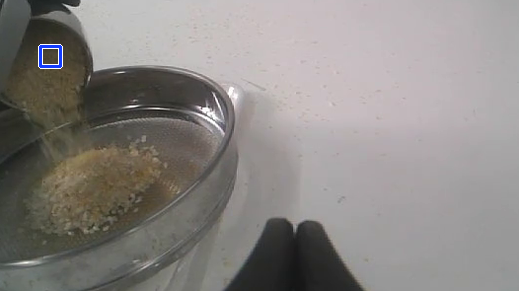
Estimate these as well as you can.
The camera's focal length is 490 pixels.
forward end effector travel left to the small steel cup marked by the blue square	22 cm
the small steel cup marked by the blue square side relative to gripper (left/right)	Left
